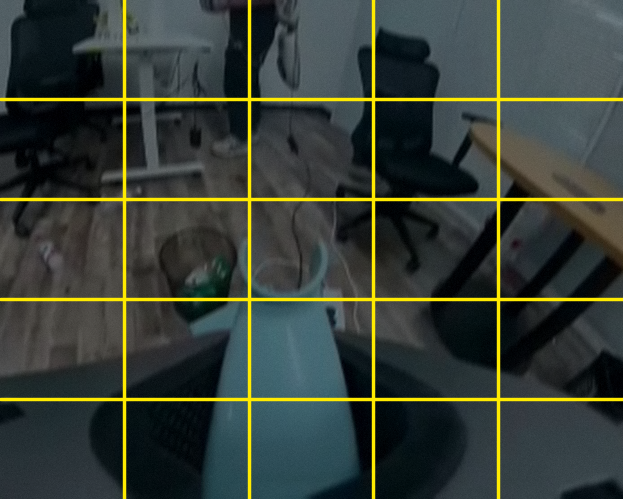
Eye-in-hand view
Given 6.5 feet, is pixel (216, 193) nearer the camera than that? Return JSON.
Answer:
{"estimate": true}
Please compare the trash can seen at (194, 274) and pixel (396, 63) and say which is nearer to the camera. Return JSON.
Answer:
{"estimate": "trash can seen at (194, 274)"}
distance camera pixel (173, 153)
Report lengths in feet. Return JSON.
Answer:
{"estimate_ft": 5.3}
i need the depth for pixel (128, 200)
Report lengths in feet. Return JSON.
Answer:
{"estimate_ft": 3.9}
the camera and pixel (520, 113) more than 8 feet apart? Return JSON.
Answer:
{"estimate": false}
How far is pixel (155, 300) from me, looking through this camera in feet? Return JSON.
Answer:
{"estimate_ft": 3.0}
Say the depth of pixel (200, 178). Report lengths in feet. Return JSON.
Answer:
{"estimate_ft": 4.9}
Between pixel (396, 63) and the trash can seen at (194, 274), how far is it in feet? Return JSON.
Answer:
{"estimate_ft": 4.9}
